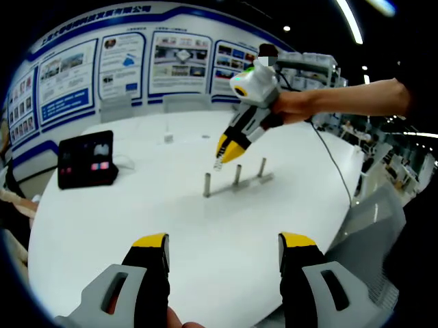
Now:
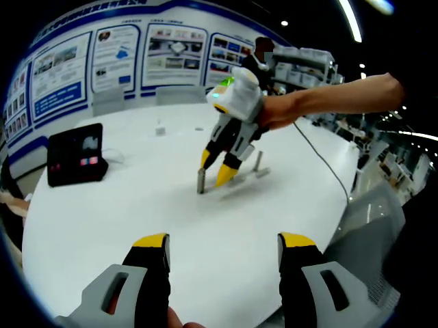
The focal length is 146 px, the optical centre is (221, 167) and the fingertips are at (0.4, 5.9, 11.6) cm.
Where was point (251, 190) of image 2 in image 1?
[255, 194]
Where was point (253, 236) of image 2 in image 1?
[255, 238]
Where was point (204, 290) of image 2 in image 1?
[206, 289]
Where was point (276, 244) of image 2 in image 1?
[276, 245]
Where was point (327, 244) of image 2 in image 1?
[328, 246]
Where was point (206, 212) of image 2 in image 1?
[211, 215]
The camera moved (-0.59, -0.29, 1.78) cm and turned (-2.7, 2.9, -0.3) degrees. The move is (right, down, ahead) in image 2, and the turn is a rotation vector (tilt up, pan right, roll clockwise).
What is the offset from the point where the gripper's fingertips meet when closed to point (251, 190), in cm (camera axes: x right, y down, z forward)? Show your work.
Match in image 1: (255, 194)
Lens distortion: small
Corrected for the turn = (255, 194) rotated by (2.7, -2.9, 0.3) degrees = (247, 187)
Parallax in x = 247 - 251 = -4 px, too small to triangulate
Depth ~ 32.5 cm
Right of the camera ~ 6.9 cm
Down from the camera ~ 5.3 cm
From the fingertips = (right, down, depth) - fingertips = (6.9, 5.3, 32.5) - (0.4, 5.9, 11.6) = (6.5, -0.6, 20.9) cm
Between the fingers? no
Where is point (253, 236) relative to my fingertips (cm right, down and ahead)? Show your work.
Match in image 1: (255, 238)
Lens distortion: small
Corrected for the turn = (255, 238) rotated by (2.7, -2.9, 0.3) degrees = (246, 229)
Parallax in x = 246 - 253 = -7 px, too small to triangulate
Depth ~ 22.4 cm
Right of the camera ~ 5.5 cm
Down from the camera ~ 11.8 cm
From the fingertips = (right, down, depth) - fingertips = (5.5, 11.8, 22.4) - (0.4, 5.9, 11.6) = (5.1, 5.9, 10.8) cm
Between the fingers? no
